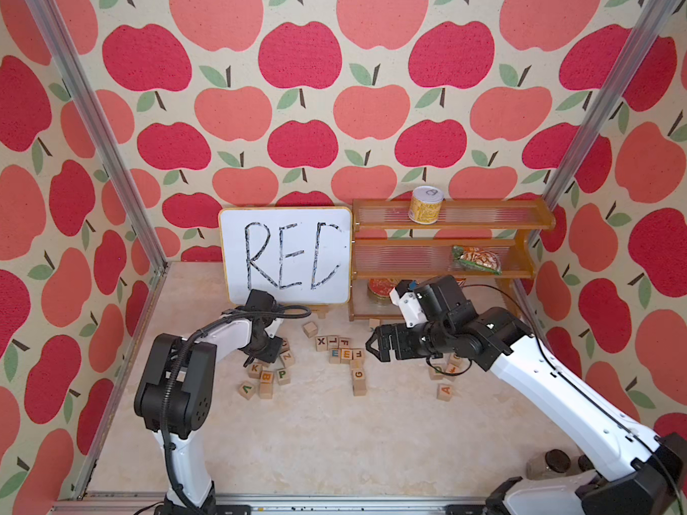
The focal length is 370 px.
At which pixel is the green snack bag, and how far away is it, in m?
(479, 257), 0.955 m
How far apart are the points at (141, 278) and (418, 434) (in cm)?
92.4
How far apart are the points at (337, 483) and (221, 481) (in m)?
0.26
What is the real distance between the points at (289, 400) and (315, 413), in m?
0.08
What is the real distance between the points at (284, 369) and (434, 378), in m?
0.39
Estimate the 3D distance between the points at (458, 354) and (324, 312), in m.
0.55
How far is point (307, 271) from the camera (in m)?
1.02
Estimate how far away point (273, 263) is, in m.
1.00
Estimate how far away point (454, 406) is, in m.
0.92
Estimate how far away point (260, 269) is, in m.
1.01
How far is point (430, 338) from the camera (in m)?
0.62
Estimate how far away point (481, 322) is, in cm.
52.3
